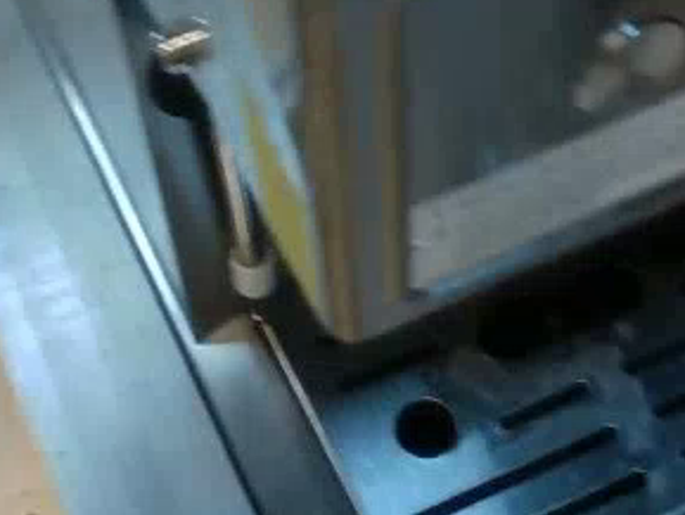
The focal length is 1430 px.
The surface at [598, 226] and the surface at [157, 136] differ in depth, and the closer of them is the surface at [598, 226].
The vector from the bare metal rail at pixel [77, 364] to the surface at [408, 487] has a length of 110 millimeters.
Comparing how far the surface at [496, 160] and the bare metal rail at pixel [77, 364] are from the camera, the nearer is the surface at [496, 160].
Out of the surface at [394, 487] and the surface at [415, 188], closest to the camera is the surface at [415, 188].
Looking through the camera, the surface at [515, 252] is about 241 millimeters away.
